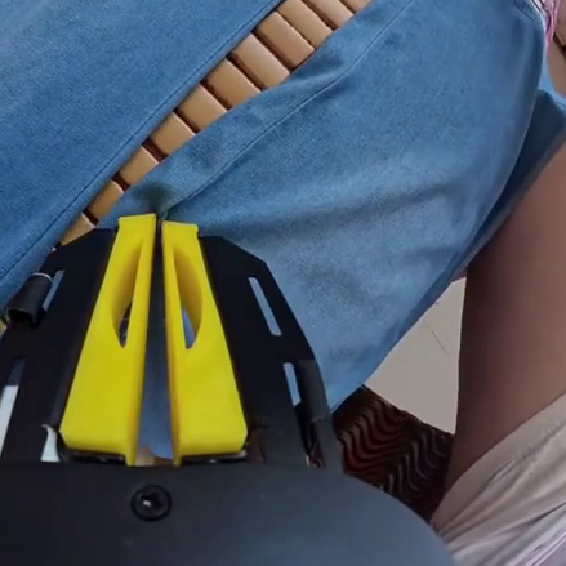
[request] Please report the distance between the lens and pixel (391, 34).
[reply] 7.2 in, roughly.
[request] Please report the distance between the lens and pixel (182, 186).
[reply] 5.7 in, roughly.
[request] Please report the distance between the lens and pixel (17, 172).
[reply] 4.5 in, roughly.
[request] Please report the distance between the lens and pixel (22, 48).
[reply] 4.2 in, roughly.
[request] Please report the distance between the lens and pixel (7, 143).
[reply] 4.4 in, roughly.
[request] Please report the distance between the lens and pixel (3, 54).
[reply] 4.0 in, roughly.
